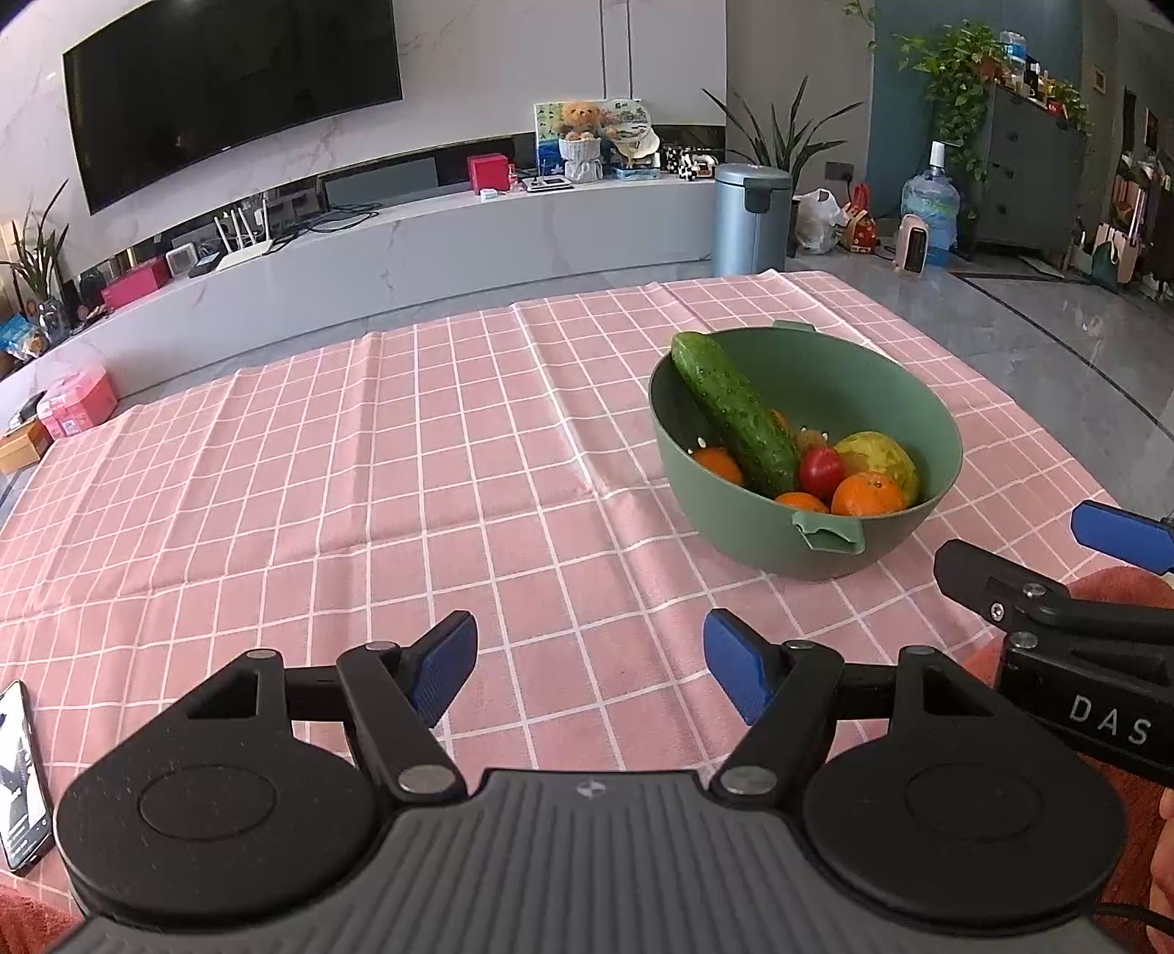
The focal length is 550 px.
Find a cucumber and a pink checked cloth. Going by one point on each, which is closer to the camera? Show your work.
Cucumber: pixel (731, 402), depth ≈ 32.3 cm
Pink checked cloth: pixel (323, 501), depth ≈ 37.7 cm
Depths: 32.3 < 37.7
Closer to the camera: cucumber
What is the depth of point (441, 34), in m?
1.291
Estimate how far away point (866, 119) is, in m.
1.827
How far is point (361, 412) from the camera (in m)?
0.461
